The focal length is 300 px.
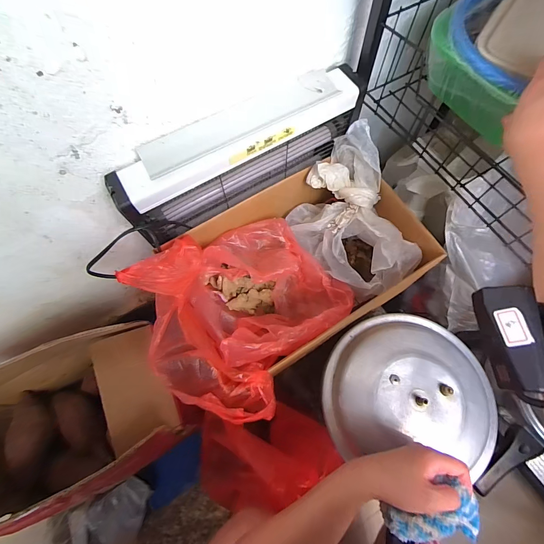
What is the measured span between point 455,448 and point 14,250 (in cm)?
62.6

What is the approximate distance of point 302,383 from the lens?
2.418ft

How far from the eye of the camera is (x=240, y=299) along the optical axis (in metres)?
0.480

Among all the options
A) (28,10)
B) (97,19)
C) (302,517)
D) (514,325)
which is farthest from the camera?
(302,517)

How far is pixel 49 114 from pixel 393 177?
0.575 m

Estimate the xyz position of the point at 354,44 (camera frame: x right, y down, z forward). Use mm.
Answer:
(112, -308, 407)

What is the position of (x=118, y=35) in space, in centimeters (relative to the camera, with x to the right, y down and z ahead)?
(-13.4, -20.6, 26.2)

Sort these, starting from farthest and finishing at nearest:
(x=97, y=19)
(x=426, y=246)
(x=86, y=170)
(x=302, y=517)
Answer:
(x=426, y=246), (x=86, y=170), (x=302, y=517), (x=97, y=19)

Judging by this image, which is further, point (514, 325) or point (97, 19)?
point (97, 19)

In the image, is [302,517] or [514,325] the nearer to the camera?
[514,325]

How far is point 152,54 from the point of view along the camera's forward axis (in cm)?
29.1

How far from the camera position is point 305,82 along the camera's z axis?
1.263 ft

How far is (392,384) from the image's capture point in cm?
41.4

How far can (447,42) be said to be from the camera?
36.2 centimetres

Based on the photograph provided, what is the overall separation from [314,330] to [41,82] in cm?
38.0

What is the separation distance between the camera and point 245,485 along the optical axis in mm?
479

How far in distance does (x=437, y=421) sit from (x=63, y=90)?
56.2cm

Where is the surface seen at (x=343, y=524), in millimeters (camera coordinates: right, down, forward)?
(73, 254, 303)

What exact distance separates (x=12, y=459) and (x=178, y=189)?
49.6 centimetres

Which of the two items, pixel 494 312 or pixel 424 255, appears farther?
pixel 424 255

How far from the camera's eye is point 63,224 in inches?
15.43

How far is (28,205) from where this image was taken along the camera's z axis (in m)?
0.344

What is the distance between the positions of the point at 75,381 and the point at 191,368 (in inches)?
14.13
